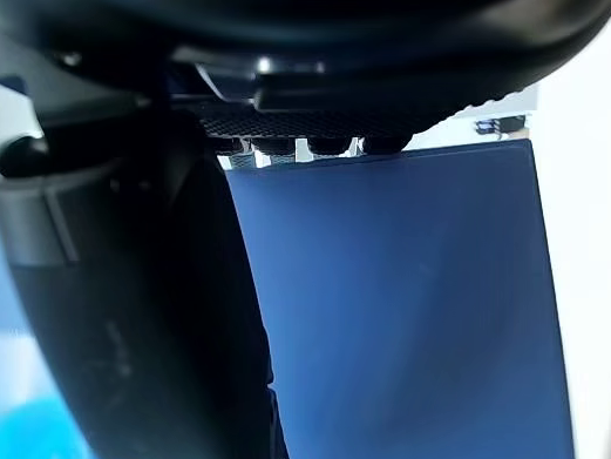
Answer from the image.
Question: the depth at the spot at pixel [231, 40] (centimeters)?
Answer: I'd say 5.4 centimeters.

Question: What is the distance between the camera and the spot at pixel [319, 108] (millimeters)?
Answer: It's about 66 millimeters away.

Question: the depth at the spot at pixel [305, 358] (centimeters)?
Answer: Its depth is about 11.6 centimeters.

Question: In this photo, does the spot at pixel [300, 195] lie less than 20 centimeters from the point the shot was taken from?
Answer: Yep

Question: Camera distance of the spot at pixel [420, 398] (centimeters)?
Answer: About 12.4 centimeters from the camera.

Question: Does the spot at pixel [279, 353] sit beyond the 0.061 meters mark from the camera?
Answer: Yep

